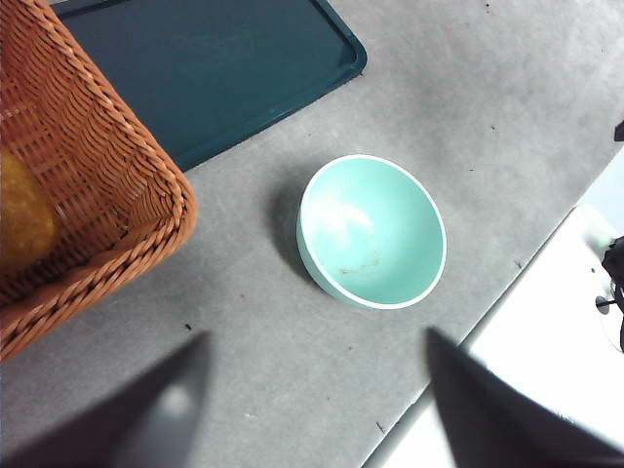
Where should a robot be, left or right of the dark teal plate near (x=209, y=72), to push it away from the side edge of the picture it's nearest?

left

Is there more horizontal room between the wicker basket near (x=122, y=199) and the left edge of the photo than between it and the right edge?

no

